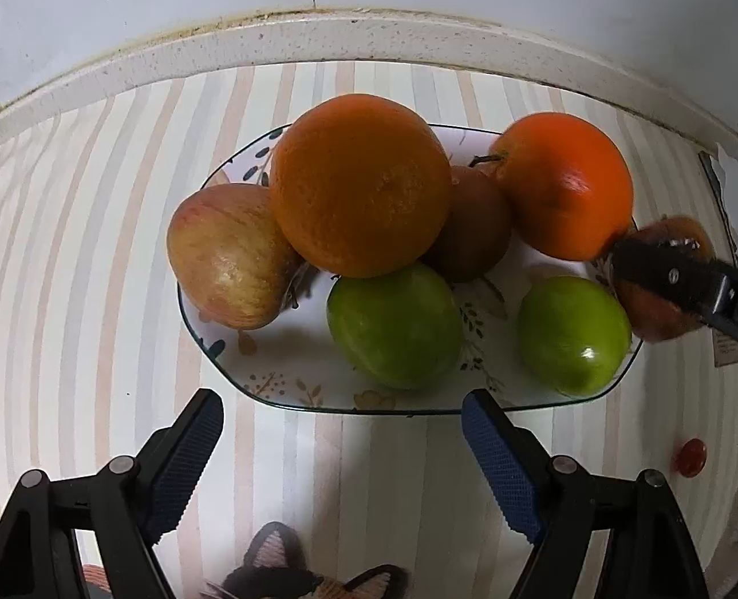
point (x=322, y=70) vs point (x=54, y=352) nearer: point (x=54, y=352)
point (x=142, y=253) depth estimate: 188 mm
point (x=398, y=69) depth (from camera): 230 mm
